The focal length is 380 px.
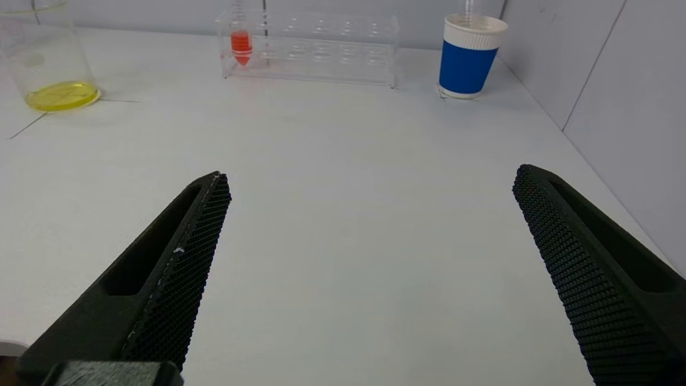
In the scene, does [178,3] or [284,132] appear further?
[178,3]

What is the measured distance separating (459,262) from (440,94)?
0.299 m

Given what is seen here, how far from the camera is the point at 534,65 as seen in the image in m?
0.527

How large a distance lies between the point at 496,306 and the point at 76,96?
0.480 meters

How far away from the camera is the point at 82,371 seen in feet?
0.200

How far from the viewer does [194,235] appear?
98mm

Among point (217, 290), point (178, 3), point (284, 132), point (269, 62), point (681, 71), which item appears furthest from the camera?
point (178, 3)

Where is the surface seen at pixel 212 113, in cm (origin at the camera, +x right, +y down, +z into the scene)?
(-15.1, -9.2, 43.8)

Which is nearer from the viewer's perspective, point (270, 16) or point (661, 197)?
point (661, 197)

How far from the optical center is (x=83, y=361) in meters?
0.062

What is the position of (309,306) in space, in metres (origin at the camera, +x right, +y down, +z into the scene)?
(-0.022, 0.074, 0.245)

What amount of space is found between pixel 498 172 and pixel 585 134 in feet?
0.400

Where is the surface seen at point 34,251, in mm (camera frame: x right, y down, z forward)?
(-220, 41, 267)

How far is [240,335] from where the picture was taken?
8.89 inches

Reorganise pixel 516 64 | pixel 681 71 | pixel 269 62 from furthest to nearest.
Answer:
pixel 516 64 > pixel 269 62 > pixel 681 71

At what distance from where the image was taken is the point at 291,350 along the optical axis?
22.0 cm

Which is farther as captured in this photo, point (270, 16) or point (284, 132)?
point (270, 16)

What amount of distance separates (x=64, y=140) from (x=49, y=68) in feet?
0.281

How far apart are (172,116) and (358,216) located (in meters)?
0.258

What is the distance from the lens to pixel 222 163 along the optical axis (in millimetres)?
361

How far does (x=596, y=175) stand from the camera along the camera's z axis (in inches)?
15.07

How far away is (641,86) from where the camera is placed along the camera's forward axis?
33.4 centimetres

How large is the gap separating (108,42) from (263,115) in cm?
36.7
